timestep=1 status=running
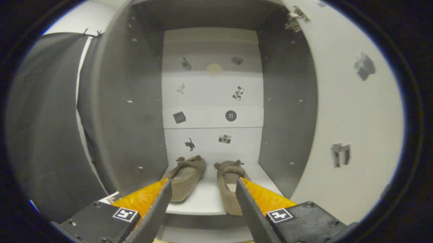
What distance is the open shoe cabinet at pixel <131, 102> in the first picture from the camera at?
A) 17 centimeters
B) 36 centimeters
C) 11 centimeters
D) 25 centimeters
D)

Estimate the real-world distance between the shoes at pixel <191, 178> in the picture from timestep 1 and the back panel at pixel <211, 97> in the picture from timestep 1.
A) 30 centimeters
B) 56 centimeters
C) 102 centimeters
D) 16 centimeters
A)

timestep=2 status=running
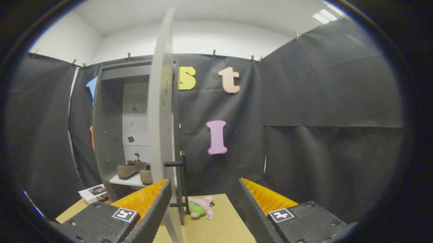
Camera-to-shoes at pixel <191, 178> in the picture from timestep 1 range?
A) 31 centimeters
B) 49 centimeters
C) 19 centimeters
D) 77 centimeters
A)

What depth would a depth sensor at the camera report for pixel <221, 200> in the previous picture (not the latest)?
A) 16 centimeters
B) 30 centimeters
B)

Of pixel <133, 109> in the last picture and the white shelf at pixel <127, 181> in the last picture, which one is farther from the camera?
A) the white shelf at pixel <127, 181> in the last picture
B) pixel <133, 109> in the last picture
B)

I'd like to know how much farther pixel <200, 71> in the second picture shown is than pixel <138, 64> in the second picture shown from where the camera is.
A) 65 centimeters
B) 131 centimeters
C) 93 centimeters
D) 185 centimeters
A)

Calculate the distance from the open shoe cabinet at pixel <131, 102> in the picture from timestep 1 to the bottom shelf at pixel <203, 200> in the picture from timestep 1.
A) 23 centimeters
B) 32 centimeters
B)

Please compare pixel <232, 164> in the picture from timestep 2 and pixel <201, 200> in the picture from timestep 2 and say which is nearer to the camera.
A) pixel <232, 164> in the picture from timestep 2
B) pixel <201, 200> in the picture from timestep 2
B)

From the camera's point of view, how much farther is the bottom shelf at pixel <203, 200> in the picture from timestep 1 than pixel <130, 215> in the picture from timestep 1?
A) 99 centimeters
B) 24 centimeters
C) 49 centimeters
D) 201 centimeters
B)

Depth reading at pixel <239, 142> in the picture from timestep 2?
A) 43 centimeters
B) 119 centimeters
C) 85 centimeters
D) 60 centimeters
B)

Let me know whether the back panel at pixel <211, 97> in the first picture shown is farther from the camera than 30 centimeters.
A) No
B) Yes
B)

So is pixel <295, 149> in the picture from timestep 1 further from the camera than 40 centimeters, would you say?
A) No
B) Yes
A)

